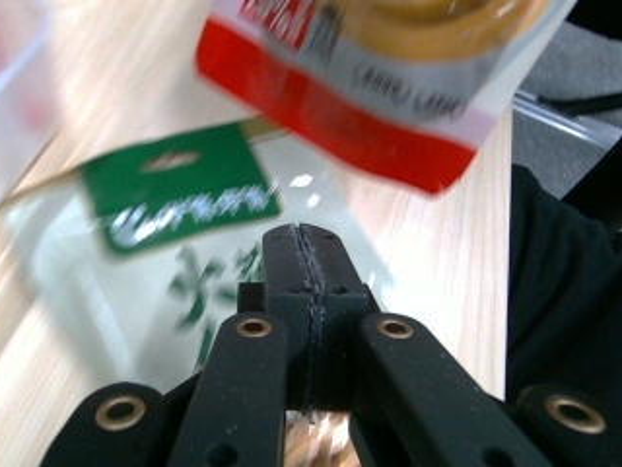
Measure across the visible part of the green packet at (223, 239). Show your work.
Physical size ≈ 12.3 cm
Opposite edges: (45, 306), (340, 196)
Size in pixels = √((340 − 45)² + (306 − 196)²) = 315 px
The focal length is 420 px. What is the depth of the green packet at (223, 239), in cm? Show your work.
Distance from the camera = focal length × physical size ÷ size in pixels = 420 × 12.3 ÷ 315 = 16.4 cm
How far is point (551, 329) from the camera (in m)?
0.25
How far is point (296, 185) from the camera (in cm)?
18.0
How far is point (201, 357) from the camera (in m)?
0.14
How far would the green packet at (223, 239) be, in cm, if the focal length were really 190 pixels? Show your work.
Distance from the camera = focal length × physical size ÷ size in pixels = 190 × 12.3 ÷ 315 = 7.4 cm
